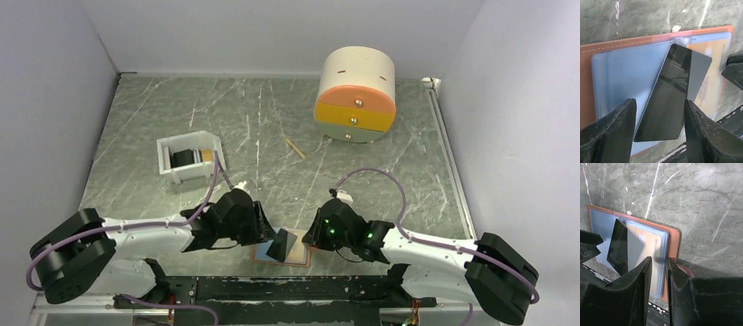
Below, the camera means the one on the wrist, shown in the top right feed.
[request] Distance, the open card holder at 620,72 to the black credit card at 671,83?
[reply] 1.9 in.
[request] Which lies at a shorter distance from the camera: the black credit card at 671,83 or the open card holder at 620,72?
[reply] The open card holder.
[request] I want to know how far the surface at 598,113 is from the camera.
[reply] 5.8 in.
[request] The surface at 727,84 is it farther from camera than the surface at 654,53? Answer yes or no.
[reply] Yes.
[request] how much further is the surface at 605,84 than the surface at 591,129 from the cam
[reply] 1.9 in.
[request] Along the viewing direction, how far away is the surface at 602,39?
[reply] 5.2 in.
